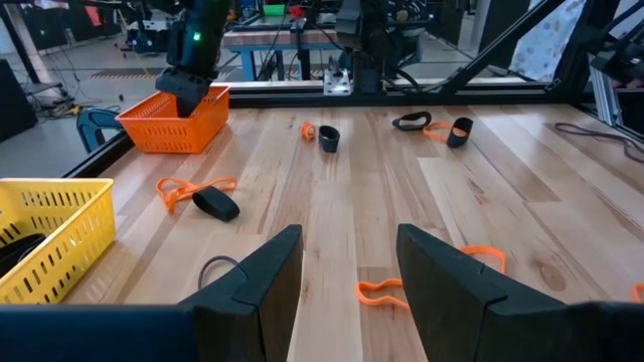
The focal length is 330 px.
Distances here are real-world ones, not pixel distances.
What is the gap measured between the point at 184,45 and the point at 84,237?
26.8 cm

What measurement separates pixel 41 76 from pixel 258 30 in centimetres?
364.9

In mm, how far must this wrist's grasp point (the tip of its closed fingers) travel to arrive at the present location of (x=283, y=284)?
40

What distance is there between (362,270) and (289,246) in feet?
0.634

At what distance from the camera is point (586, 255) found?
0.894ft

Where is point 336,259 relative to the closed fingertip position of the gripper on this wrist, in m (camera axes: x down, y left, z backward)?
(0.046, 0.000, -0.168)

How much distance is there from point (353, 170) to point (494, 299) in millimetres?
349

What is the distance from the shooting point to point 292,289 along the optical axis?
8.5 centimetres

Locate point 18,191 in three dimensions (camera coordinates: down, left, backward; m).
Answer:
(0.007, 0.279, -0.294)

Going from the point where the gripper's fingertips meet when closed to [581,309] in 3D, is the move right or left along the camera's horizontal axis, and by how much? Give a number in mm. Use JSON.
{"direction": "right", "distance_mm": 22}

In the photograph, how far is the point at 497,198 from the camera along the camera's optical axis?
347mm

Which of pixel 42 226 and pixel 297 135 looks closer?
pixel 42 226

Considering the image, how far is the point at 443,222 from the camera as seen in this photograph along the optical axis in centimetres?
31.5

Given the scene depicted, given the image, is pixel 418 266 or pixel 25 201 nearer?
pixel 418 266

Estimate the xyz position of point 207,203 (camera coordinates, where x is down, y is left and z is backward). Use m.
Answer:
(0.020, 0.117, -0.329)

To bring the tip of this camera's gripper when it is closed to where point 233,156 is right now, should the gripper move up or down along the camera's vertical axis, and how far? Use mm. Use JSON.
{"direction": "up", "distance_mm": 57}

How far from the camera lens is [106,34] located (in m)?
5.198

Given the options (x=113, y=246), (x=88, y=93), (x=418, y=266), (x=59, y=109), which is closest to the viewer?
(x=418, y=266)

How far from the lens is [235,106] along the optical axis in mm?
616

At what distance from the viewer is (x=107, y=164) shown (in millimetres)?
430

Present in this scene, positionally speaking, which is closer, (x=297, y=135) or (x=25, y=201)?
(x=25, y=201)

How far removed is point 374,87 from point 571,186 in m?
0.342

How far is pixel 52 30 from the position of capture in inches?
165.09

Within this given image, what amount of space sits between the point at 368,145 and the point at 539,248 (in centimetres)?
24.8

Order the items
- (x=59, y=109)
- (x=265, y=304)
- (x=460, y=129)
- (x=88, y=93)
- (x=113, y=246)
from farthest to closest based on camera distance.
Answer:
(x=88, y=93) → (x=59, y=109) → (x=460, y=129) → (x=113, y=246) → (x=265, y=304)

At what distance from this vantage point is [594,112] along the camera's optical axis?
1.780 feet

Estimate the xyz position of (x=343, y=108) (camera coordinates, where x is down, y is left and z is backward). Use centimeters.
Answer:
(-13.9, -3.6, -59.9)
